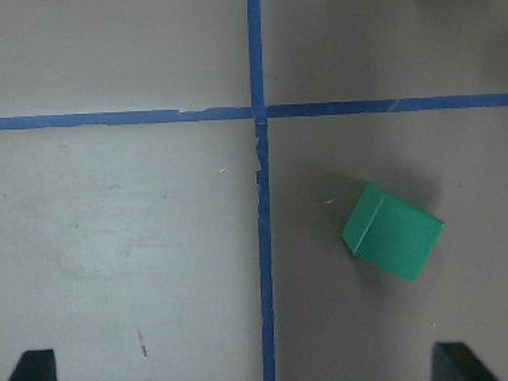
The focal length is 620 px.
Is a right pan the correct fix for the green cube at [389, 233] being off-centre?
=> Yes
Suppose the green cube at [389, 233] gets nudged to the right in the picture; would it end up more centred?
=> No
